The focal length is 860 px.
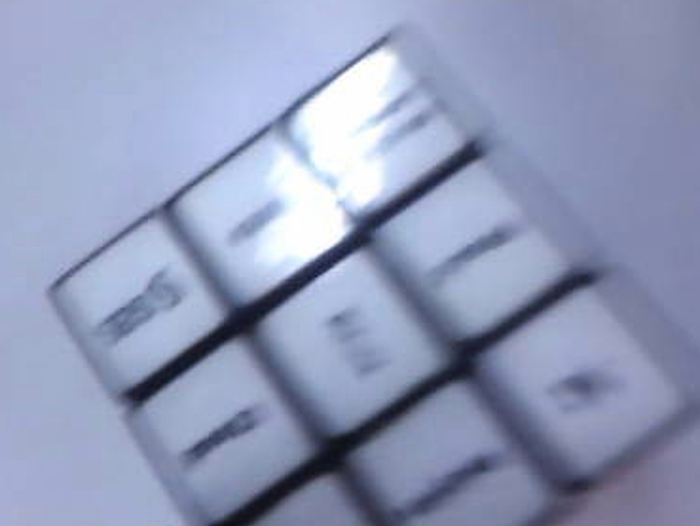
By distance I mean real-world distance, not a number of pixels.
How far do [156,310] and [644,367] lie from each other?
0.188 ft

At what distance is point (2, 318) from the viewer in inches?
6.69

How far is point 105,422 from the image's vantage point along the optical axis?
165 mm

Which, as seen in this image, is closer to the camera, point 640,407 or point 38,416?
point 640,407

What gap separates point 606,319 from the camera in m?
0.10

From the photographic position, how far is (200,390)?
0.10 meters

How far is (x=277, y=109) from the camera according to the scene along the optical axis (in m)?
0.17

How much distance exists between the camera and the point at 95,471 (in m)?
0.16

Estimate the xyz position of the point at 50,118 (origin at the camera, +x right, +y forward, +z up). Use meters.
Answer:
(-0.063, 0.174, 0.030)

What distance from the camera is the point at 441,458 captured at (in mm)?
101

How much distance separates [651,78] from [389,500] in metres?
0.10

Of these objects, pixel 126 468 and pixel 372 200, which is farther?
pixel 126 468

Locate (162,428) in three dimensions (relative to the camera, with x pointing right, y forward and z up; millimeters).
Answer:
(-23, 105, -20)

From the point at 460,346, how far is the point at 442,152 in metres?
0.02

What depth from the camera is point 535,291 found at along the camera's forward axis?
0.336 feet

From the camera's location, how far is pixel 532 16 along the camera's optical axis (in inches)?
6.58

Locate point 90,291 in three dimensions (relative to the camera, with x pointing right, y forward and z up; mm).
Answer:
(-33, 109, -4)

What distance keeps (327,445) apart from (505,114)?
8.6 cm

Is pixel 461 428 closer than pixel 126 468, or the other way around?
pixel 461 428

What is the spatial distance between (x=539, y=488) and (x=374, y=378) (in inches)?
0.84
